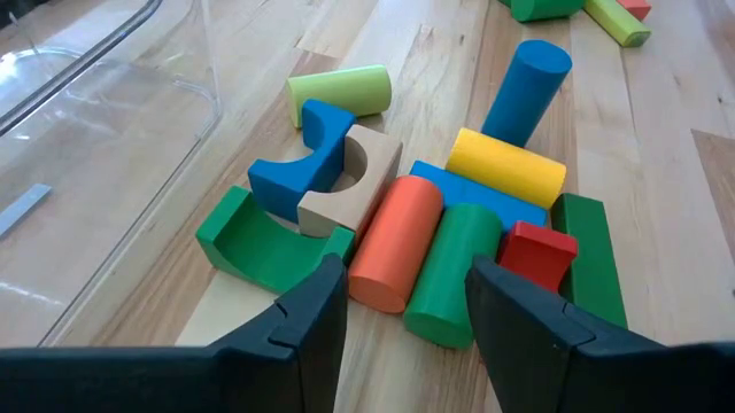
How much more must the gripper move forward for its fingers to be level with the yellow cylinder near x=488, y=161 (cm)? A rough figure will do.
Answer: 10 cm along the approach axis.
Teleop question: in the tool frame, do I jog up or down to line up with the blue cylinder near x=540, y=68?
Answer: Shift up.
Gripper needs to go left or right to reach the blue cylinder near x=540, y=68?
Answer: It's right for the blue cylinder near x=540, y=68.
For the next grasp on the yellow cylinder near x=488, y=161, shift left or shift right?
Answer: Going by the photo, right.
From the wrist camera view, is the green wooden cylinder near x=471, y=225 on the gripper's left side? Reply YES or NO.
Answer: NO
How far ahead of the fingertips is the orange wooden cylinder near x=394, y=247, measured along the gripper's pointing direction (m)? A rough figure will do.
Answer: It's 0.04 m.
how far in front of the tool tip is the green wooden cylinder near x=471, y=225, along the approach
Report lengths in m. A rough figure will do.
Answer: 0.06 m more.
